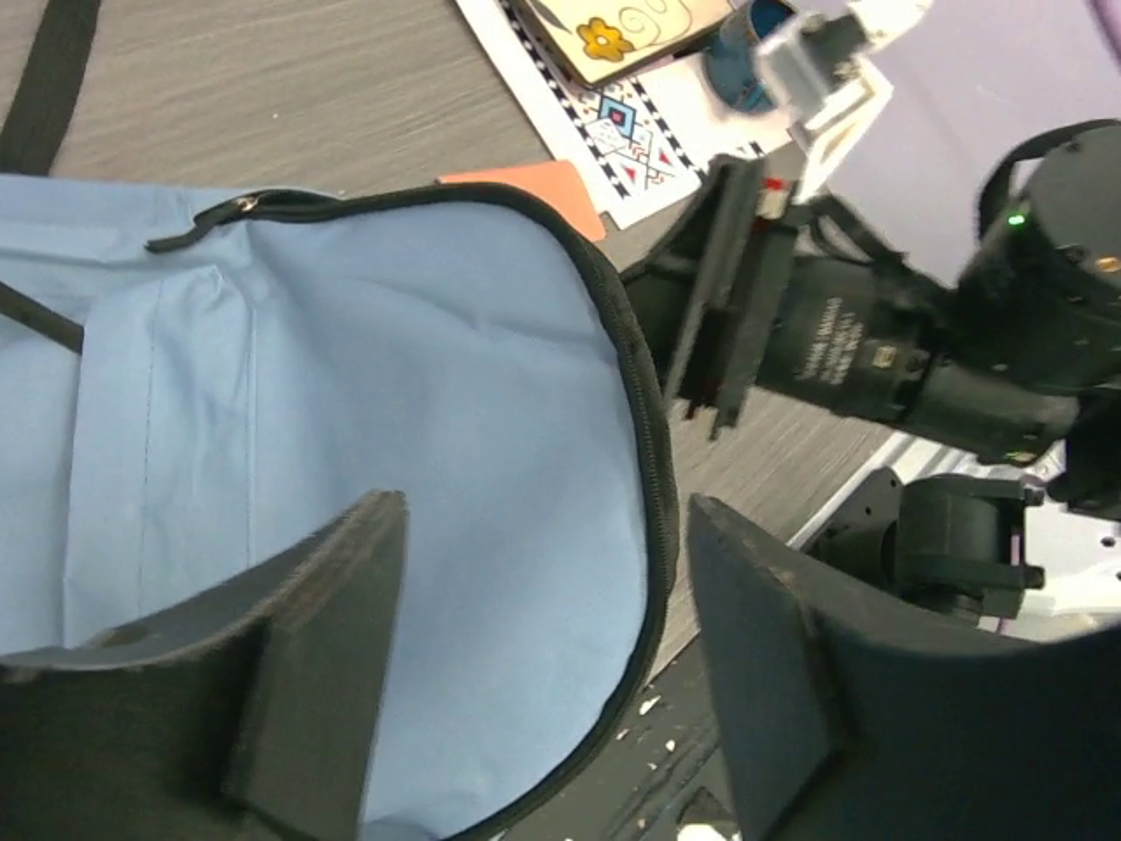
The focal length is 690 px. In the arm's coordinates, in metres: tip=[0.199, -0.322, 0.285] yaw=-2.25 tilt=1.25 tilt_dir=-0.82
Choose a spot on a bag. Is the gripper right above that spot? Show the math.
Bag: at (232, 363)
Where the gripper would land: (362, 607)
Gap right in the picture: about -0.079 m
Gap up in the picture: about 0.098 m
Picture right, in the arm's axes = (cos(yaw), sin(yaw)) = (cos(-2.25), sin(-2.25)) = (-0.628, -0.778)
Picture up, in the arm's axes = (-sin(yaw), cos(yaw)) = (0.778, -0.628)
Move = gap right * picture right + gap up * picture up = -0.079 * (-0.628, -0.778) + 0.098 * (0.778, -0.628) = (0.126, 0.000) m
Target = tip + move = (0.199, -0.322) + (0.126, 0.000) = (0.325, -0.322) m
Distance to move = sqrt(0.126^2 + 0.000^2) = 0.126 m
Lined up (within 0.02 m)? 0.126 >= 0.02, so no
